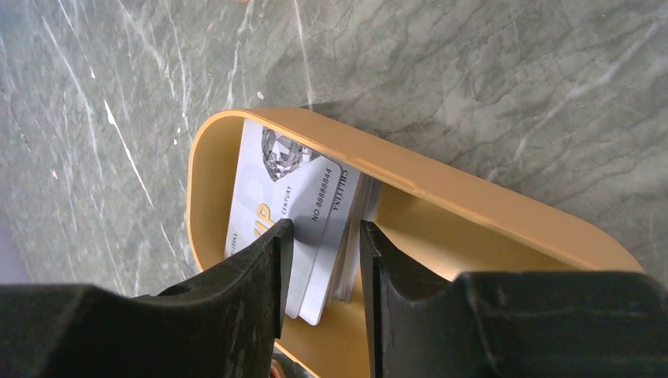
What distance separates pixel [166, 286] from the camera? Use centimeters. Reply in plain English. Answer: Estimated at 30.3 centimeters.
Guess how far pixel [641, 160] is from the lens. Use centimeters. Reply in plain English. Answer: Around 10.5 centimeters.
depth of pixel [525, 66]
Use centimeters. Reply in plain English. Answer: Approximately 11.6 centimeters.
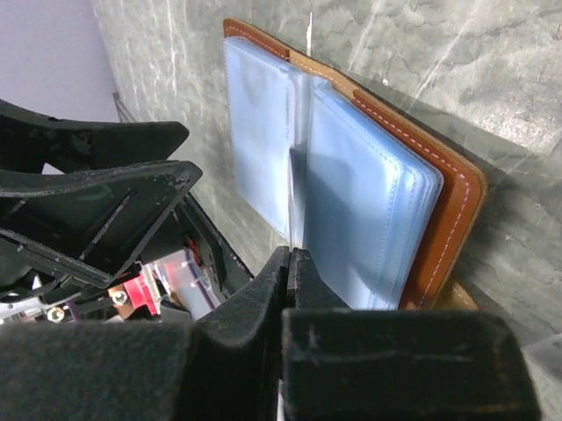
What distance separates pixel [292, 58] from the camera? Use centimeters. Reply in plain English. Answer: Estimated at 15.6 centimeters.
Guess how far pixel [214, 185] is from the lens. Use centimeters. Reply in plain English. Answer: Around 33.2 centimeters.
depth of pixel [140, 195]
Use centimeters. Reply in plain English. Answer: Approximately 21.6 centimeters.
